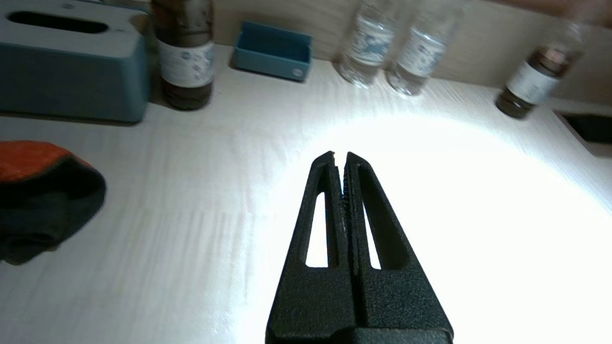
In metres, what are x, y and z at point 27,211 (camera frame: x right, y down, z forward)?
(-0.225, 0.032, 0.278)

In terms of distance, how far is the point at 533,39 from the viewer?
0.603 meters

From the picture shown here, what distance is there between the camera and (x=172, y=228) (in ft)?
1.078

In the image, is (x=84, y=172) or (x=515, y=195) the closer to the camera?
(x=84, y=172)

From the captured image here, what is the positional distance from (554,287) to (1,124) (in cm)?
62.8

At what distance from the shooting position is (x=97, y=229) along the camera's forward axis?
312 mm

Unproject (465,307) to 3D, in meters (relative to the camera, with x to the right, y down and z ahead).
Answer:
(0.161, 0.137, 0.343)

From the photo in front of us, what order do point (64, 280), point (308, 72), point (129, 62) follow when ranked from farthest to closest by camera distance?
point (308, 72) > point (129, 62) > point (64, 280)

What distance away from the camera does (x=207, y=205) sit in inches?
13.95

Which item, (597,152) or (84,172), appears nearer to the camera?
(84,172)

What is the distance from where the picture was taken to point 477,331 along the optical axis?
32.8 centimetres

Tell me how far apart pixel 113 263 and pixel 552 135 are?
69.9 cm

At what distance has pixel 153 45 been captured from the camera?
408 mm

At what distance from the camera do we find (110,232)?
0.312 meters

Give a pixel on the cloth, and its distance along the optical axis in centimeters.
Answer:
(27,194), 28.4 centimeters

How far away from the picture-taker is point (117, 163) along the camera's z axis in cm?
36.3

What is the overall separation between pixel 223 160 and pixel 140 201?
9.9cm

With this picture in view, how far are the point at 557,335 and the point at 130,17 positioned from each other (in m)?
0.567
